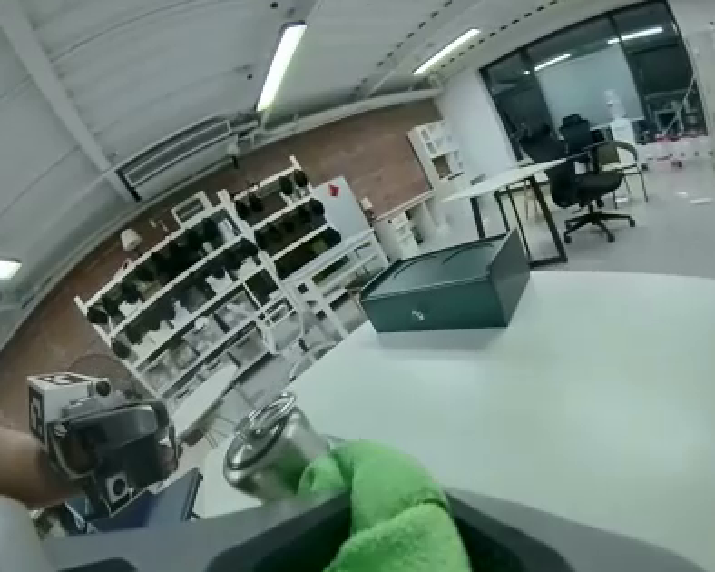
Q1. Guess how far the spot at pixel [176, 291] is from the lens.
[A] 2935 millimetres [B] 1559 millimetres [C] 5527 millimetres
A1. [A]

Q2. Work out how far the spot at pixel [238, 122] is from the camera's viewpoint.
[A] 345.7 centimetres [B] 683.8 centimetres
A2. [A]

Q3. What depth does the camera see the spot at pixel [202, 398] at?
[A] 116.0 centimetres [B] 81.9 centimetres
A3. [A]

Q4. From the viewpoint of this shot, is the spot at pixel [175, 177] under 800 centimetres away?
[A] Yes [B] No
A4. [A]

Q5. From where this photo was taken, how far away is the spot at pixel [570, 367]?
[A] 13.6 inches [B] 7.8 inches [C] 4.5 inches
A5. [B]

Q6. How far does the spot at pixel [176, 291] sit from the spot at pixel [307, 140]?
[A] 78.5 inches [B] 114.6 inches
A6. [B]

